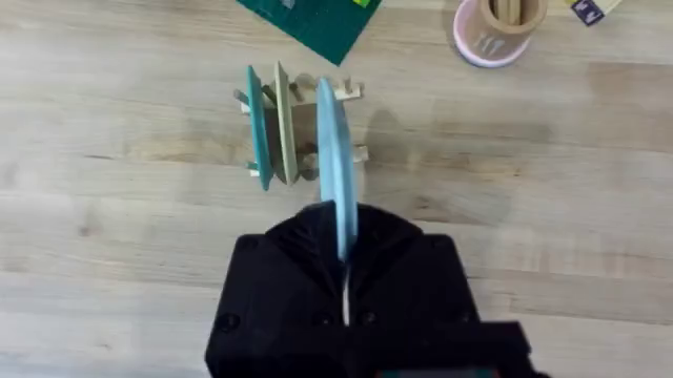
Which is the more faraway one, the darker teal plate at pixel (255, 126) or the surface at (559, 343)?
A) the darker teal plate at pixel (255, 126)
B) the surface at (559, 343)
B
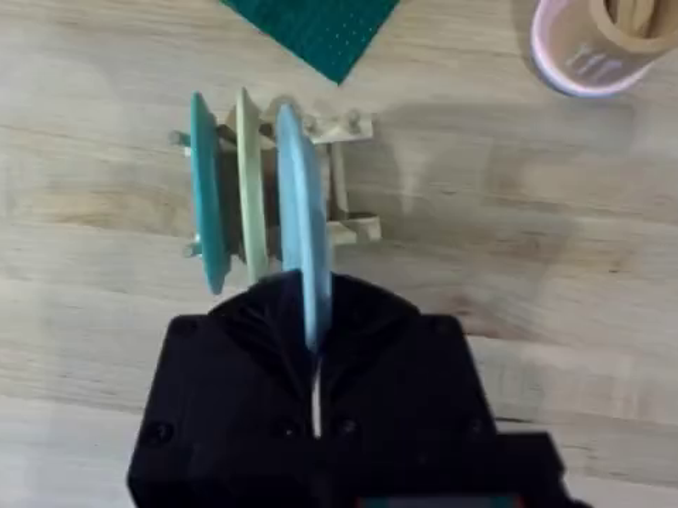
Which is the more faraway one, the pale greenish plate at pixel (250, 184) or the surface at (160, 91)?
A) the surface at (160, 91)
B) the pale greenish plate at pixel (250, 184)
A
